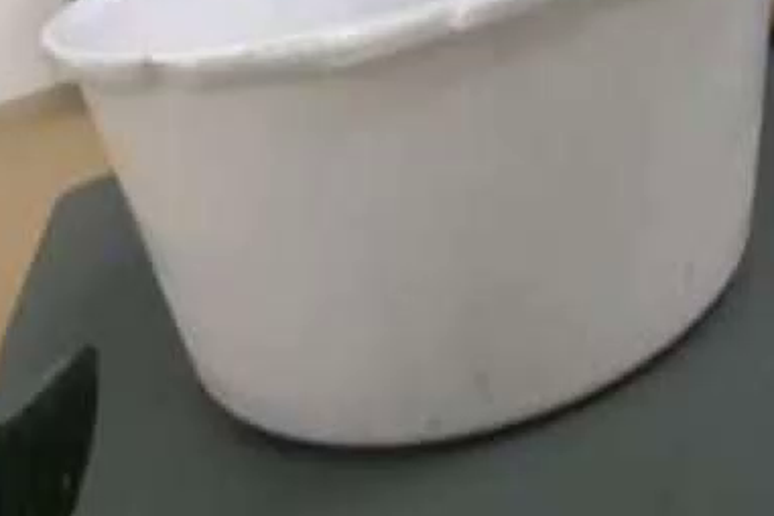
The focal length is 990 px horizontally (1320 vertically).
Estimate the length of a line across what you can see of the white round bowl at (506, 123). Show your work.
Physical span ≈ 16.9 cm
Opposite edges: (147, 248), (769, 32)
Span in the image = √((769 − 147)² + (248 − 32)²) = 658 px
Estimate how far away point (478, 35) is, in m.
0.20
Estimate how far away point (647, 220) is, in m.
0.24
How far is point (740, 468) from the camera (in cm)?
23.0
